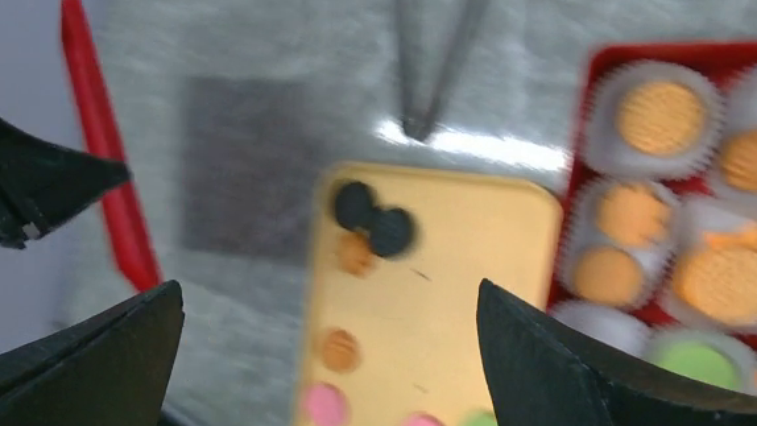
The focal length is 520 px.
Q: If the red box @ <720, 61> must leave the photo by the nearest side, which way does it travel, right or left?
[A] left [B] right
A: B
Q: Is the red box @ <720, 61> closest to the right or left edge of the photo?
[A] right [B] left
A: A
